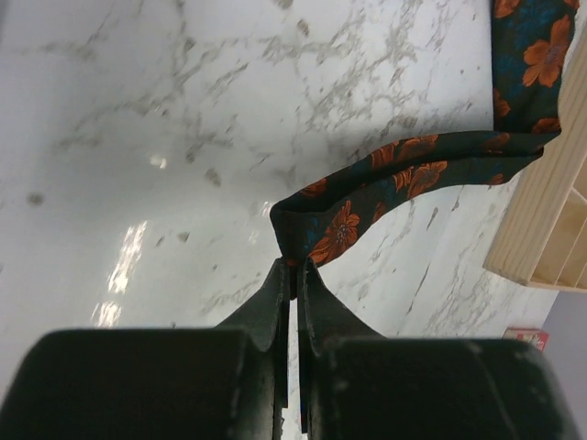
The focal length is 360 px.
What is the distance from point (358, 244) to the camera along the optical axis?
0.872 ft

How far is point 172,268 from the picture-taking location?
0.602 ft

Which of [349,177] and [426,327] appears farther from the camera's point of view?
[426,327]

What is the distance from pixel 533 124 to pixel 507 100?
1.31 inches

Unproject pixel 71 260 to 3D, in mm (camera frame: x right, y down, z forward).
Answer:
(-98, 17, 153)

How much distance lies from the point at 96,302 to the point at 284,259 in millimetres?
96

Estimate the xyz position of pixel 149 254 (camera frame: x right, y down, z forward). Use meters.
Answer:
(-0.072, 0.016, 0.173)

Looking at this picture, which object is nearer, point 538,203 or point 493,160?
point 493,160

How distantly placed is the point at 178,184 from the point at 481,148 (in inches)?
9.26

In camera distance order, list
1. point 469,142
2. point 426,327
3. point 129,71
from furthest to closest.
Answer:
point 426,327
point 469,142
point 129,71

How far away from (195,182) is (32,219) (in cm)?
6.8

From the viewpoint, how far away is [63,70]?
0.431 ft

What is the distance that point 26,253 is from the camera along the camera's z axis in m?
0.143

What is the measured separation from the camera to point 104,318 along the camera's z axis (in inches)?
6.70

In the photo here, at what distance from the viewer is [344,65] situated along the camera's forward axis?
0.678 ft

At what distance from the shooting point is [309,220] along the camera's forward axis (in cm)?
13.6

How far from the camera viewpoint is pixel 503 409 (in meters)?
0.029
